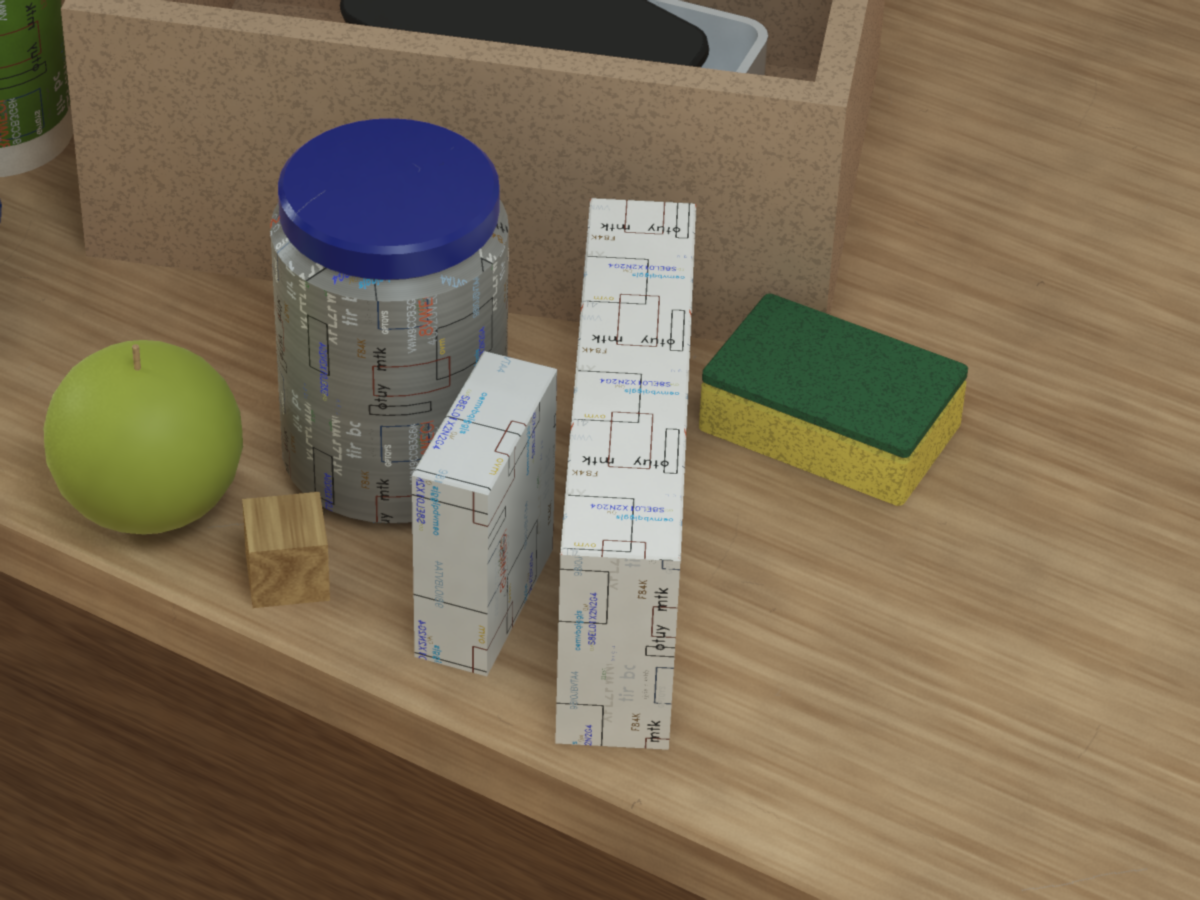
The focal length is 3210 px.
### I want to know how far the jar seen at <381, 303> is from the camera.
43.6 in from the camera.

### Please give distance of the sponge seen at <833, 398> from the jar seen at <381, 303>.
It comes to 7.4 in.

### Need depth of the sponge seen at <833, 398> from the camera.
Roughly 47.2 in from the viewpoint.

### In this image, which is closer: pixel <202, 117> or the box seen at <626, 477>?
The nearer one is the box seen at <626, 477>.

### How far away from the viewer does pixel <378, 395> sit?
44.8 in, roughly.

### What distance separates pixel <819, 252> from the camera?
Its depth is about 48.5 in.

### Find the distance between pixel <291, 371> and the camera.
Pixel <291, 371> sits about 45.4 in away.

### Check: pixel <671, 830> nearer than 20 in to camera? Answer yes or no.
no

